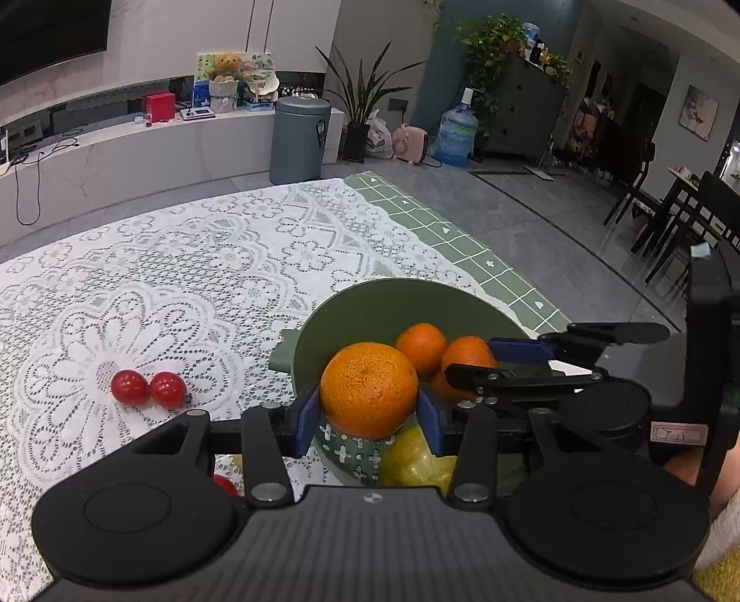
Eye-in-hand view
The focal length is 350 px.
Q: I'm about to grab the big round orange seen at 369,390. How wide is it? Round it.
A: approximately 4 centimeters
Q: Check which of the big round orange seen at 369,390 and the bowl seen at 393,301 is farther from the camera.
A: the bowl
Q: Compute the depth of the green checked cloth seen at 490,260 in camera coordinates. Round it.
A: approximately 52 centimeters
